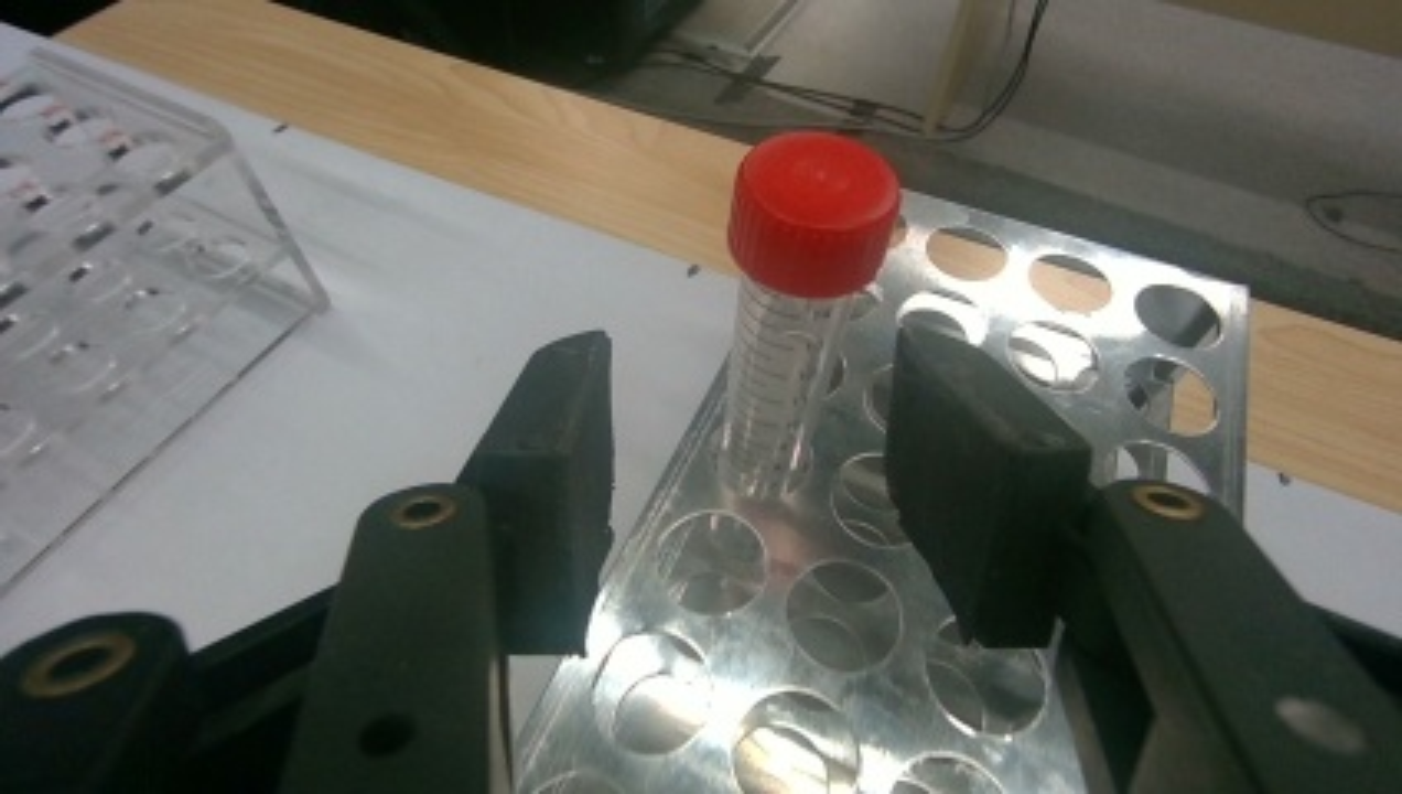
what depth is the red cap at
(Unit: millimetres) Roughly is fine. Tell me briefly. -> Around 87mm.
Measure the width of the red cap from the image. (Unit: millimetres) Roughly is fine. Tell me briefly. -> 20mm wide.
